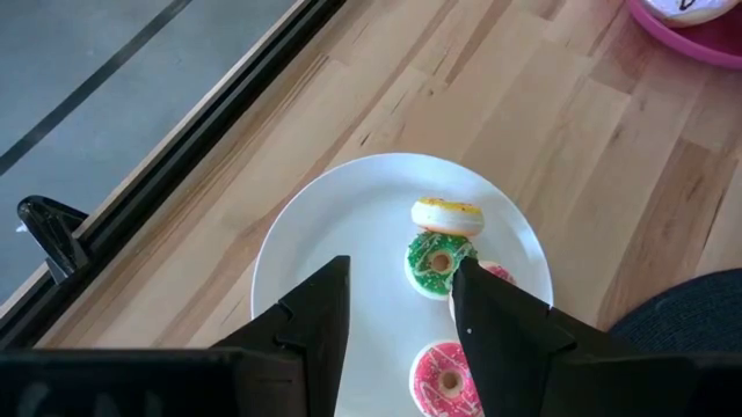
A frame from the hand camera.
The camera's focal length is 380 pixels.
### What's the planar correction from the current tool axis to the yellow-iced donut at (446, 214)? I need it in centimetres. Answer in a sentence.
The sideways and vertical offset from the gripper's axis to the yellow-iced donut at (446, 214) is 4.0cm to the right and 3.5cm down.

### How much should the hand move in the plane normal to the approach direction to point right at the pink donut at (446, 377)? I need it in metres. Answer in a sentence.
The in-plane displacement from the gripper axis to the pink donut at (446, 377) amounts to 0.036m to the right and 0.124m down.

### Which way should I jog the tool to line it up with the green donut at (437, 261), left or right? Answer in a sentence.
To grasp the green donut at (437, 261), the jaws have to slide right.

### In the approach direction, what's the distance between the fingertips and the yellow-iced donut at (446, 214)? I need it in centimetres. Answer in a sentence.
The approach depth from the fingertips to the yellow-iced donut at (446, 214) is about 14.6cm.

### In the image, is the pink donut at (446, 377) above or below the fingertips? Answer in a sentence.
The pink donut at (446, 377) appears below the fingertips in the image.

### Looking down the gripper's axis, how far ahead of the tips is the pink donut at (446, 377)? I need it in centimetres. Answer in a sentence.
The forward distance from the fingertips along the approach axis to the pink donut at (446, 377) is 9.1cm.

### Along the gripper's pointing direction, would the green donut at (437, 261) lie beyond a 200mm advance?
Nope

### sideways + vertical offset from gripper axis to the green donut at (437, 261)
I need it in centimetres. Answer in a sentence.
The sideways and vertical offset from the gripper's axis to the green donut at (437, 261) is 3.5cm to the right and 6.8cm down.

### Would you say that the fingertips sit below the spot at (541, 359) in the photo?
Nope.

